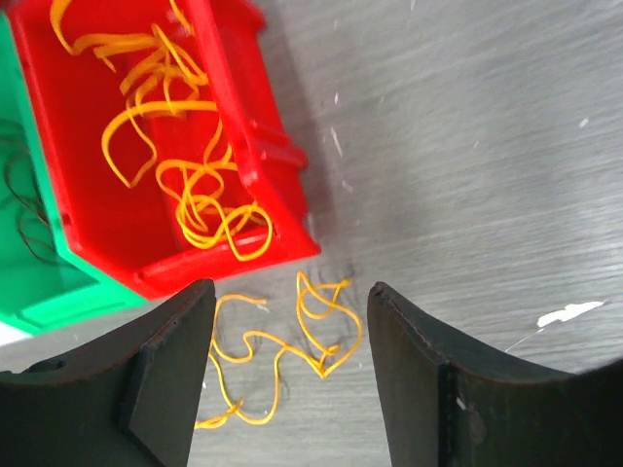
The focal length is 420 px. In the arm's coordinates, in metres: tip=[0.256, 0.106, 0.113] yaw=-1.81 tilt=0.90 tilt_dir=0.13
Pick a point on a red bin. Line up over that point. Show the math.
Red bin: pixel (125, 235)
Where the gripper would land: (364, 260)
Offset right in the image ≈ -0.133 m
Offset up in the image ≈ 0.014 m
Image right, in the arm's axes = (cos(yaw), sin(yaw)) = (cos(-1.81), sin(-1.81)) = (-0.237, -0.972)
Image up, in the arm's axes = (-sin(yaw), cos(yaw)) = (0.972, -0.237)
Move = offset right × image right + offset up × image up = -0.133 × (-0.237, -0.972) + 0.014 × (0.972, -0.237) = (0.045, 0.126) m
New position = tip + move = (0.256, 0.106) + (0.045, 0.126) = (0.301, 0.232) m
Length of the move = √(0.045² + 0.126²) = 0.134 m
Already lined up (within 0.02 m)? 0.134 ≥ 0.02, so no
